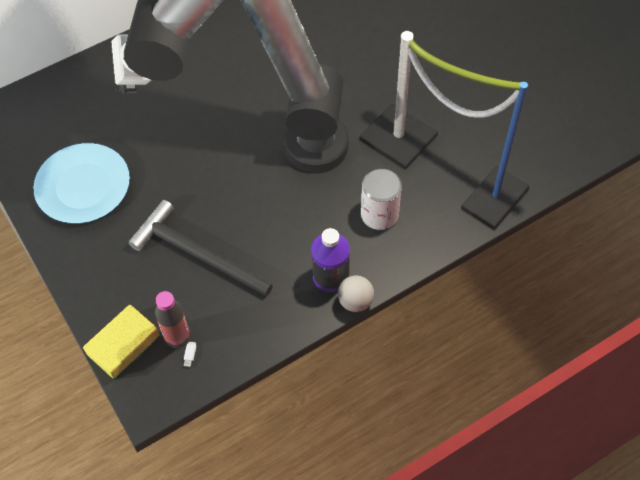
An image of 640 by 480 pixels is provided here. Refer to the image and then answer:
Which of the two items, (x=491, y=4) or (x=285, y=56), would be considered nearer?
(x=285, y=56)

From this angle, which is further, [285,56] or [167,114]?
[167,114]

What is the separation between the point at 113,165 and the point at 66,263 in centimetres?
23.0

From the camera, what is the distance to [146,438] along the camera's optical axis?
1.689 metres

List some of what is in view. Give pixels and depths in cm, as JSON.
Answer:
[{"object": "bottle", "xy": [172, 320], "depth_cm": 168.0}]

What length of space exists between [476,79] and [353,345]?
1.124 meters

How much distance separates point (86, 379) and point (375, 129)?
112.9 centimetres

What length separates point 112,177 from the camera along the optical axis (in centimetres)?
195.7

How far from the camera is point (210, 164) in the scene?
197.6 centimetres

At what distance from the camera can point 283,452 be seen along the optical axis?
2491mm

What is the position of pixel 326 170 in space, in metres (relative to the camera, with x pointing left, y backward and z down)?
(-0.013, -1.957, -0.140)

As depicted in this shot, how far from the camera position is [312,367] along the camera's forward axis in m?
2.607

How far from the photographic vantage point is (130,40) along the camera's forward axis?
5.178 ft

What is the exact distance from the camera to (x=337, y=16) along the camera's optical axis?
217.2 centimetres

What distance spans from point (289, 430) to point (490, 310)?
647mm

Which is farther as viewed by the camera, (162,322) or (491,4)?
(491,4)

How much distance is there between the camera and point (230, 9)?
86.15 inches

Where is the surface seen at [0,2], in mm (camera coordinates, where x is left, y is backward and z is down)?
(630, -1917, -469)
